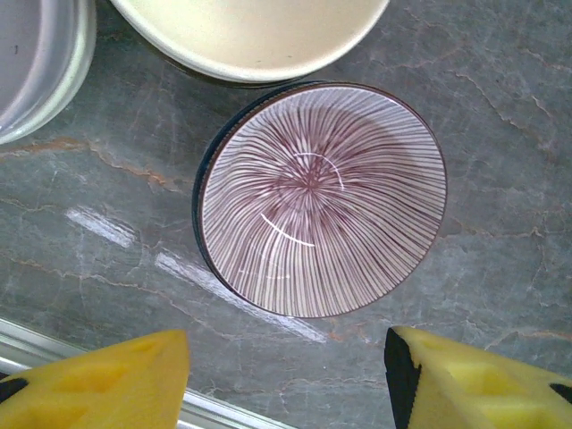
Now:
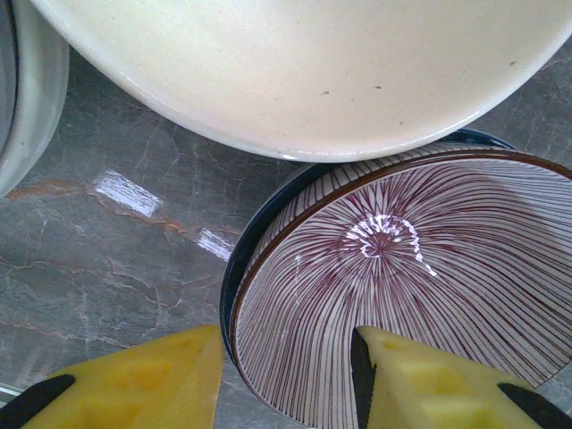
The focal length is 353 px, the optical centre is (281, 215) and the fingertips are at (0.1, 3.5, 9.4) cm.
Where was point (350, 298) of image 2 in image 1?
[290, 228]
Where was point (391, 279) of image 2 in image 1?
[320, 212]
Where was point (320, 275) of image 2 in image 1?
[266, 208]
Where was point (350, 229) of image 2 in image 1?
[286, 170]
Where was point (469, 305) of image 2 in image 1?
[375, 226]
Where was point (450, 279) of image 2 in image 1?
[361, 209]
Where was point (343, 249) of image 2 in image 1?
[283, 187]
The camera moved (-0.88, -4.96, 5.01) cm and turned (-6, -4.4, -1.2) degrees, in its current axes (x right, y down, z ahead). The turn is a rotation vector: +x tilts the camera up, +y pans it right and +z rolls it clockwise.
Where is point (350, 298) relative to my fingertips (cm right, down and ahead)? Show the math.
In image 1: (290, 228)
Lens distortion: small
Corrected for the turn = (290, 228) rotated by (6, 4.4, 1.2) degrees = (317, 191)
Parallax in y = 191 - 298 = -107 px
Pixels from centre = 191 - 215 = -24 px
Depth = (focal length · move down - pixels from centre · move ahead) / parallax = (353 · (-4.96) - (-24) · 5.01) / (-107) = (-1750.88 - (-120.24)) / (-107) = -1630.64 / (-107) = 15.2 cm
Right of the camera = (x - centre x) · depth / focal length = (350 - 281) · 15.2 / 353 = 3.0 cm
Down from the camera = (y - centre y) · depth / focal length = (298 - 215) · 15.2 / 353 = 3.6 cm
From the fingertips = (right, down, depth) - fingertips = (3.0, 3.6, 15.2) - (0.1, 3.5, 9.4) = (2.9, 0.1, 5.8) cm
If I closed now, would that point be between the fingertips? no
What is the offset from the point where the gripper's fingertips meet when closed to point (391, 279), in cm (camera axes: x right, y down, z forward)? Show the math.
In image 1: (320, 212)
Lens distortion: small
Corrected for the turn = (320, 212) rotated by (6, 4.4, 1.2) degrees = (349, 176)
Parallax in y = 176 - 279 = -103 px
Pixels from centre = 176 - 215 = -39 px
Depth = (focal length · move down - pixels from centre · move ahead) / parallax = (353 · (-4.96) - (-39) · 5.01) / (-103) = (-1750.88 - (-195.39)) / (-103) = -1555.49 / (-103) = 15.1 cm
Right of the camera = (x - centre x) · depth / focal length = (391 - 281) · 15.1 / 353 = 4.7 cm
Down from the camera = (y - centre y) · depth / focal length = (279 - 215) · 15.1 / 353 = 2.7 cm
From the fingertips = (right, down, depth) - fingertips = (4.7, 2.7, 15.1) - (0.1, 3.5, 9.4) = (4.6, -0.8, 5.7) cm
If I closed now, would that point be between the fingertips? no
